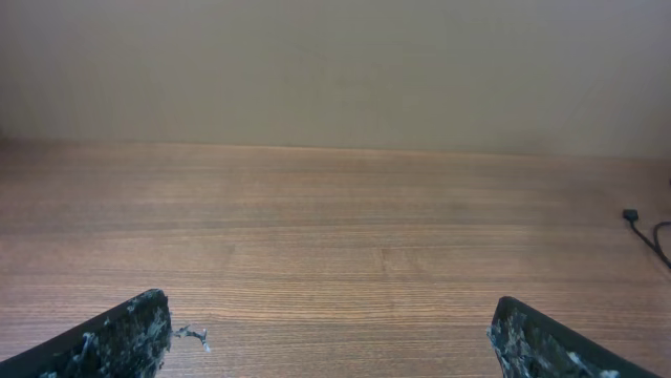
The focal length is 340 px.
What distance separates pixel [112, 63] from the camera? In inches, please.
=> 21.2in.
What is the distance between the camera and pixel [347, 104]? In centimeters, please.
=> 58.7cm.
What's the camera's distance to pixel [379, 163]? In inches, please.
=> 22.7in.
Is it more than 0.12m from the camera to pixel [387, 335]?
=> Yes.
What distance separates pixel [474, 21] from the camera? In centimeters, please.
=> 52.4cm.
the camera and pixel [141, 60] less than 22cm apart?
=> No.
